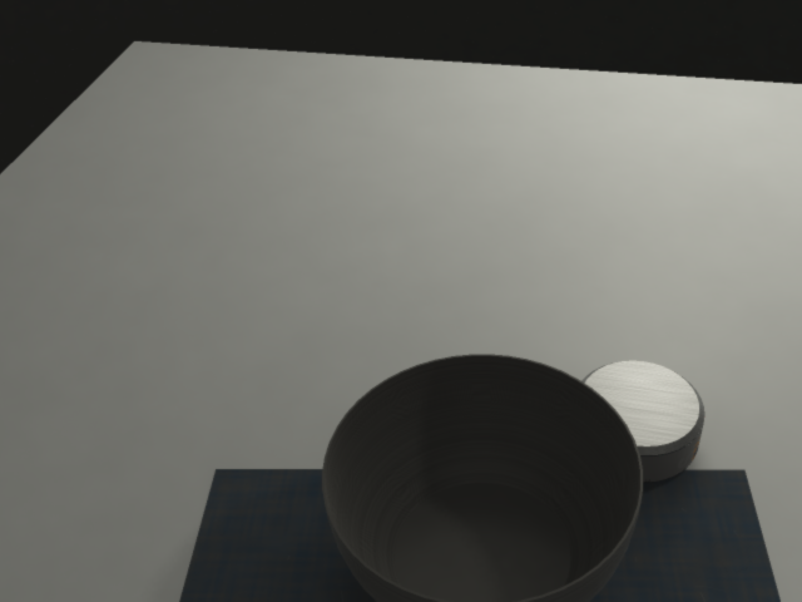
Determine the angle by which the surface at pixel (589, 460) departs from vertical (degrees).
23 deg.
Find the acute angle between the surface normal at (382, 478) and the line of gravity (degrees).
59 deg.
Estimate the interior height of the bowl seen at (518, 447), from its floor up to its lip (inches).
3.2 inches.
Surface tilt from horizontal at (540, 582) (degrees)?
0 deg.
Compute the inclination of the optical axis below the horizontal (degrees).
40 deg.
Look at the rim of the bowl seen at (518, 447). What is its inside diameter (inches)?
6.8 inches.
